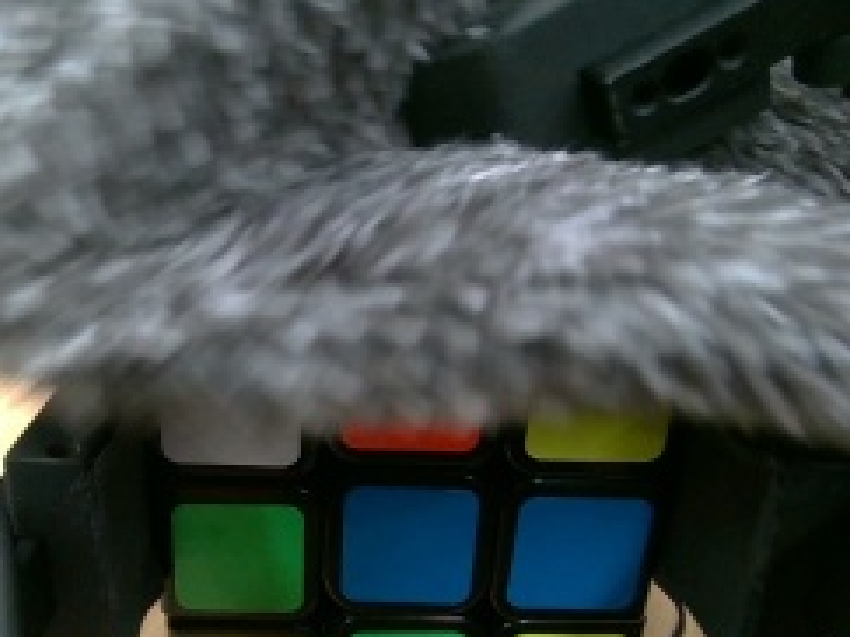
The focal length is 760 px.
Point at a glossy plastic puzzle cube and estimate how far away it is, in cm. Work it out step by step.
Position in the image: (411, 582)
Opposite edges: (170, 582), (649, 573)
Span in pixels = √((649 - 170)² + (582 - 573)²) = 479 px
True span ≈ 5.9 cm
Depth = focal length × true span / span in pixels = 760 × 5.9 / 479 = 9.4 cm
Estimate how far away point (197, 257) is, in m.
0.08
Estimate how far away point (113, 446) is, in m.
0.08
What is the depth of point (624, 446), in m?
0.09
